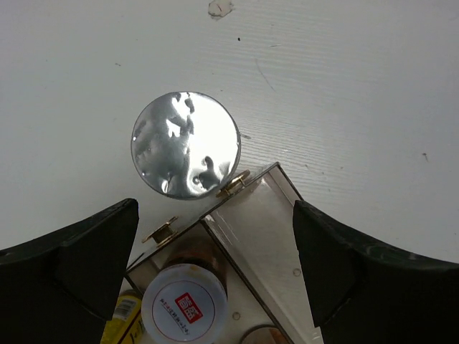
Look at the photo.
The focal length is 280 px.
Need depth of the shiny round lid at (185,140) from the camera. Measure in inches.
Approximately 5.7 in.

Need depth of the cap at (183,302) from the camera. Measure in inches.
Approximately 7.7 in.

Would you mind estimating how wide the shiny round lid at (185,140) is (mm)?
57 mm or so.

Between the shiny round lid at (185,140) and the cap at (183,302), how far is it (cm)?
Approximately 11.9 cm.

